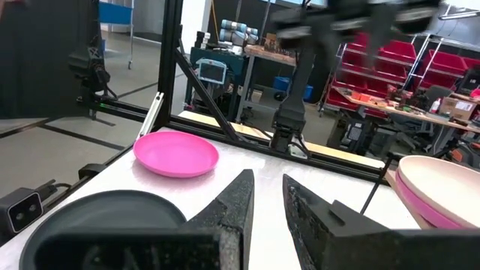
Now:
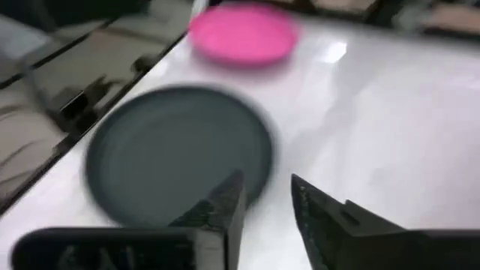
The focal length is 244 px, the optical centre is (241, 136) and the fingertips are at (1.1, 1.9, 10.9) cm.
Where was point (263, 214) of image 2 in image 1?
out of view
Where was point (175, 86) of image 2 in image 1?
[118, 189]
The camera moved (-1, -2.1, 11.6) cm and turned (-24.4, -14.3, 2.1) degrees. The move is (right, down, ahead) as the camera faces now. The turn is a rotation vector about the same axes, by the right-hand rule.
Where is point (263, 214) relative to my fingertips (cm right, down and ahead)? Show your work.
Match in image 1: out of view, so can't triangulate
Estimated depth: about 23.6 cm
Right of the camera = (x - centre x) * depth / focal length = (263 - 241) * 23.6 / 244 = 2.1 cm
Down from the camera = (y - centre y) * depth / focal length = (214 - 136) * 23.6 / 244 = 7.5 cm
From the fingertips = (right, down, depth) - fingertips = (2.1, 7.5, 23.6) - (1.1, 1.9, 10.9) = (1.0, 5.6, 12.7) cm
Between the fingers? no
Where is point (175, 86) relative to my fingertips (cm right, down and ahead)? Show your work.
Match in image 1: (118, 189)
Lens distortion: small, but the point shifts too little to triangulate reliably
Estimated depth: about 31.2 cm
Right of the camera = (x - centre x) * depth / focal length = (175 - 241) * 31.2 / 244 = -8.4 cm
Down from the camera = (y - centre y) * depth / focal length = (86 - 136) * 31.2 / 244 = -6.4 cm
From the fingertips = (right, down, depth) - fingertips = (-8.4, -6.4, 31.2) - (1.1, 1.9, 10.9) = (-9.5, -8.3, 20.3) cm
Between the fingers? no
